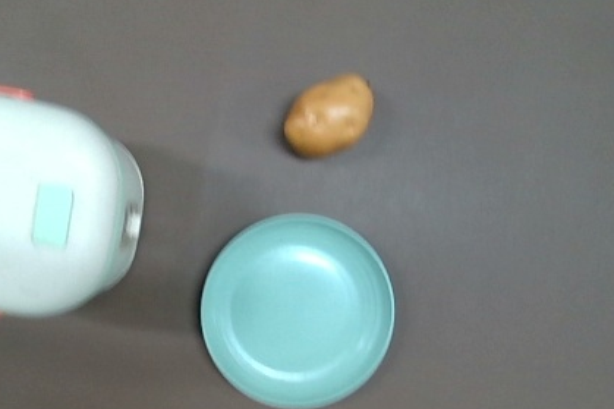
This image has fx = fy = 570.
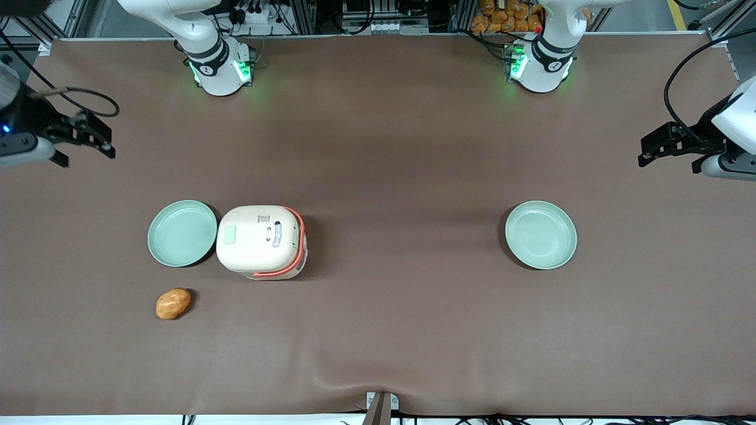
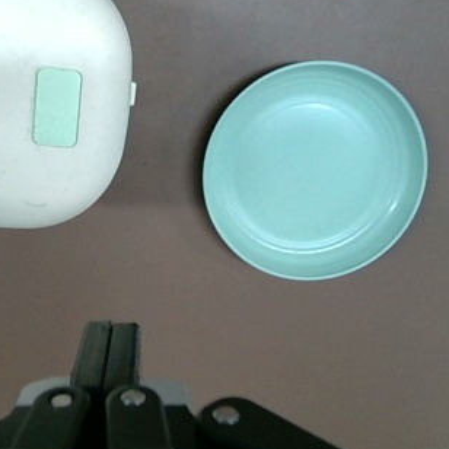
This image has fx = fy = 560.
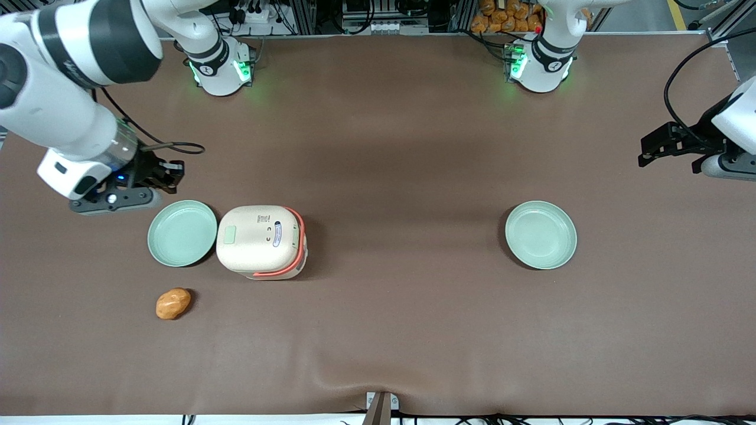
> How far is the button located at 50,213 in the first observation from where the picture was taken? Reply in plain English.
Estimated at 16.1 in.
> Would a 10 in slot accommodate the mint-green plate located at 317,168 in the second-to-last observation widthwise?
Yes
